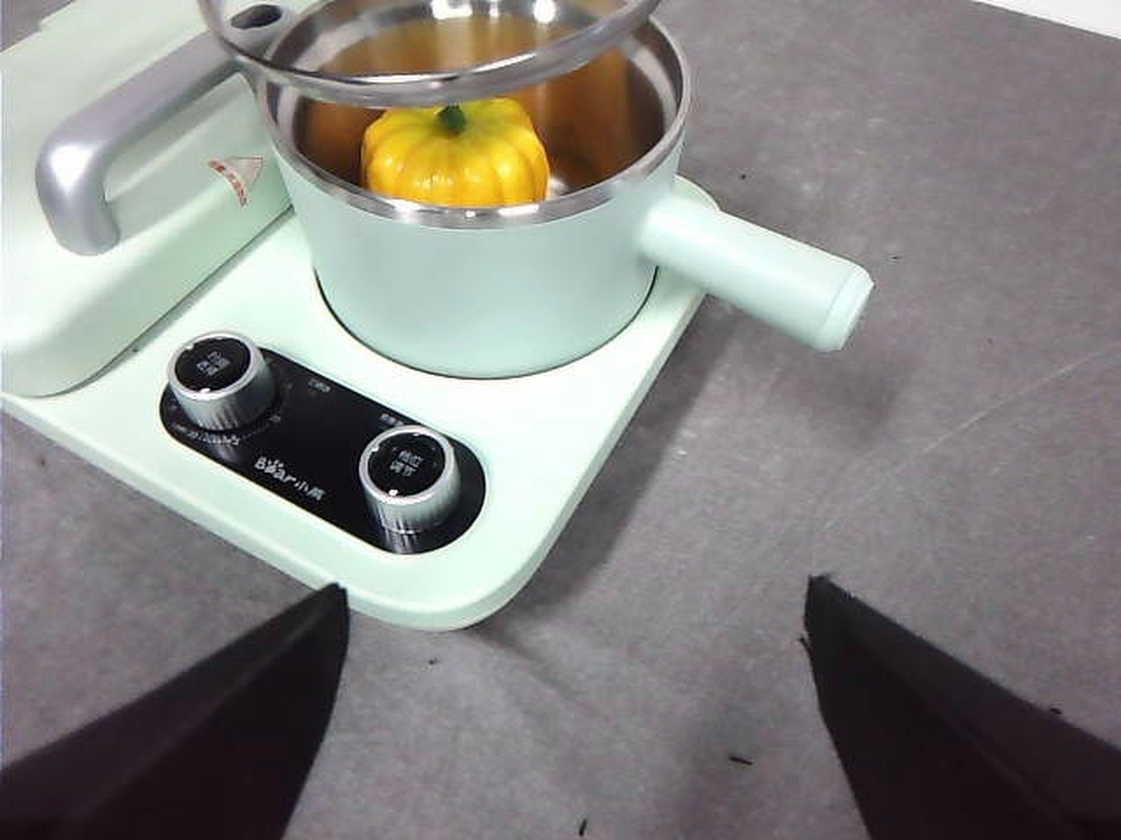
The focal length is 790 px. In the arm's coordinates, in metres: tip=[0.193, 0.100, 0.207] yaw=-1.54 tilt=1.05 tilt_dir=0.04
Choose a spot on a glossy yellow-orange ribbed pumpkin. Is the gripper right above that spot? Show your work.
Glossy yellow-orange ribbed pumpkin: pixel (458, 156)
Where the gripper would land: below the picture
Gap right in the picture ≈ -0.050 m
Gap up in the picture ≈ 0.231 m
Picture right, in the arm's axes = (cos(yaw), sin(yaw)) = (cos(-1.54), sin(-1.54)) = (0.031, -1.000)
Picture up, in the arm's axes = (-sin(yaw), cos(yaw)) = (1.000, 0.031)
Move = gap right × picture right + gap up × picture up = -0.050 × (0.031, -1.000) + 0.231 × (1.000, 0.031) = (0.229, 0.057) m
Target = tip + move = (0.193, 0.100) + (0.229, 0.057) = (0.422, 0.157) m
Length of the move = √(0.229² + 0.057²) = 0.236 m
Lined up (within 0.02 m)? 0.236 ≥ 0.02, so no
